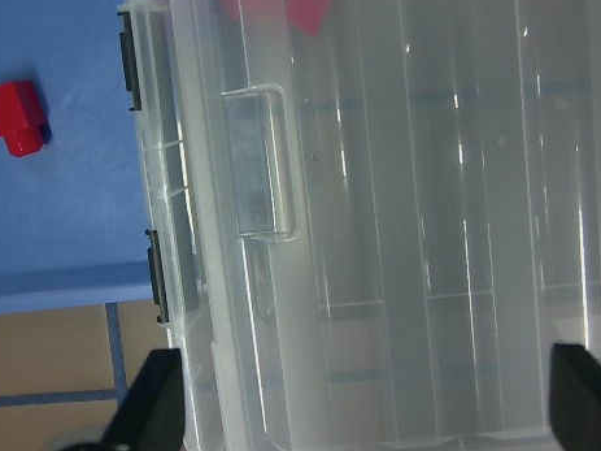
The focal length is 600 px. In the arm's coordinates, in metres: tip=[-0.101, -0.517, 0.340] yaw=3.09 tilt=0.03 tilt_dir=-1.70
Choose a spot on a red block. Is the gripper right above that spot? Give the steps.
Red block: pixel (14, 115)
Spot straight below the gripper: (333, 180)
Error right in the picture ≈ -0.244 m
Error up in the picture ≈ 0.058 m
Picture right, in the arm's axes = (cos(yaw), sin(yaw)) = (cos(3.09), sin(3.09)) = (-0.999, 0.052)
Picture up, in the arm's axes = (-sin(yaw), cos(yaw)) = (-0.052, -0.999)
Move = error right × picture right + error up × picture up = -0.244 × (-0.999, 0.052) + 0.058 × (-0.052, -0.999) = (0.241, -0.071) m
Goal = tip + move = (-0.101, -0.517) + (0.241, -0.071) = (0.140, -0.588) m
Length of the move = √(0.241² + (-0.071)²) = 0.251 m
Lined up (within 0.02 m)? 0.251 ≥ 0.02, so no
